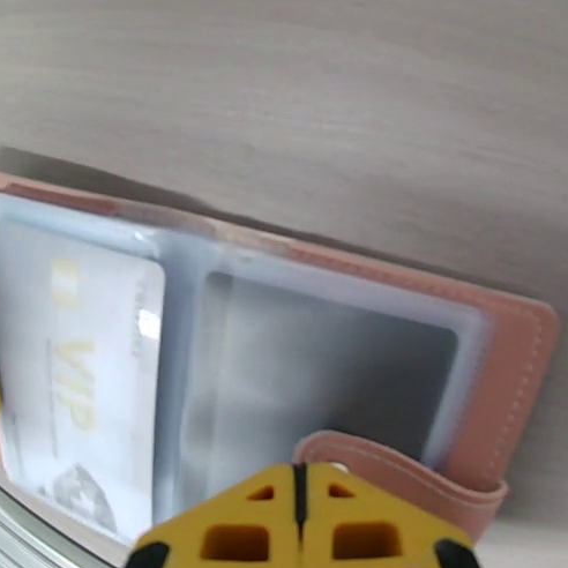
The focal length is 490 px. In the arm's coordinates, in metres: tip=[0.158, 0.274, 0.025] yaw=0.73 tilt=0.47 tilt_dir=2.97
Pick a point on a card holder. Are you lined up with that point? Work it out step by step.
Card holder: at (402, 375)
Going straight down, the gripper lands at: (341, 449)
Offset right in the image ≈ 0.014 m
Offset up in the image ≈ 0.021 m
Image right, in the arm's axes = (cos(yaw), sin(yaw)) = (cos(0.73), sin(0.73)) = (0.745, 0.667)
Image up, in the arm's axes = (-sin(yaw), cos(yaw)) = (-0.667, 0.745)
Move = offset right · image right + offset up · image up = 0.014 · (0.745, 0.667) + 0.021 · (-0.667, 0.745) = (-0.004, 0.025) m
New position = tip + move = (0.158, 0.274) + (-0.004, 0.025) = (0.154, 0.299) m
Length of the move = √((-0.004)² + 0.025²) = 0.025 m
Lined up (within 0.02 m)? 0.025 ≥ 0.02, so no
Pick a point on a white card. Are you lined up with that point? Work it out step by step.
White card: at (74, 307)
Going straight down, the gripper lands at: (341, 449)
Offset right in the image ≈ -0.066 m
Offset up in the image ≈ 0.031 m
Image right, in the arm's axes = (cos(yaw), sin(yaw)) = (cos(0.73), sin(0.73)) = (0.745, 0.667)
Image up, in the arm's axes = (-sin(yaw), cos(yaw)) = (-0.667, 0.745)
Move = offset right · image right + offset up · image up = -0.066 · (0.745, 0.667) + 0.031 · (-0.667, 0.745) = (-0.070, -0.021) m
New position = tip + move = (0.158, 0.274) + (-0.070, -0.021) = (0.088, 0.253) m
Length of the move = √((-0.070)² + (-0.021)²) = 0.073 m
Lined up (within 0.02 m)? 0.073 ≥ 0.02, so no
